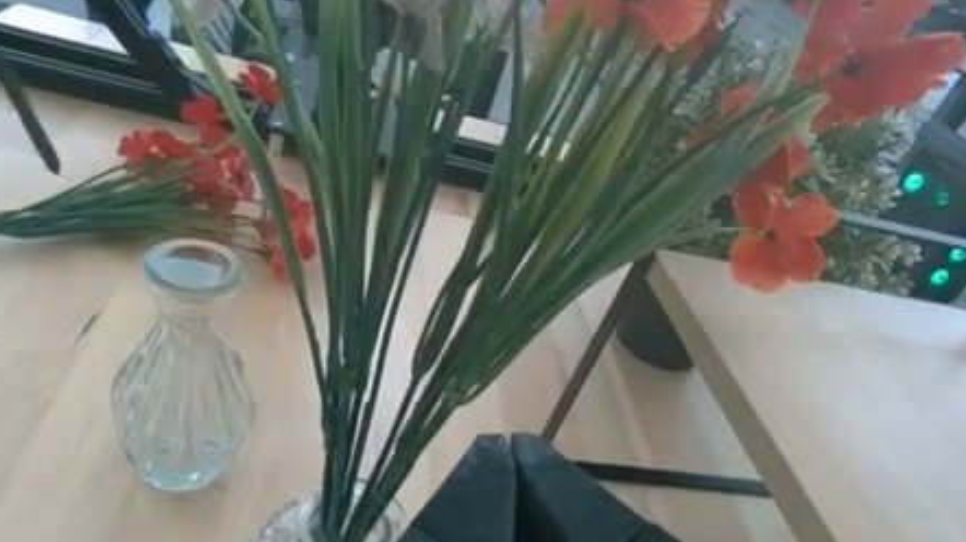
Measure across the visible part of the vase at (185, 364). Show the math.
True size ≈ 5.1 cm
Endpoints: (118, 371), (240, 360)
Size in pixels = √((240 − 118)² + (371 − 360)²) = 122 px
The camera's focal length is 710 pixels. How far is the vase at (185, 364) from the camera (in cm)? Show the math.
Distance = focal length × true size / size in pixels = 710 × 5.1 / 122 = 29.7 cm
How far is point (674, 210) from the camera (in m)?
0.178
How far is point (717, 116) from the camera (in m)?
0.173
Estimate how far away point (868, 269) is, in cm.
39.3
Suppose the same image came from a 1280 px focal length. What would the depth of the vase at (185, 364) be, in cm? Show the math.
Distance = focal length × true size / size in pixels = 1280 × 5.1 / 122 = 53.5 cm
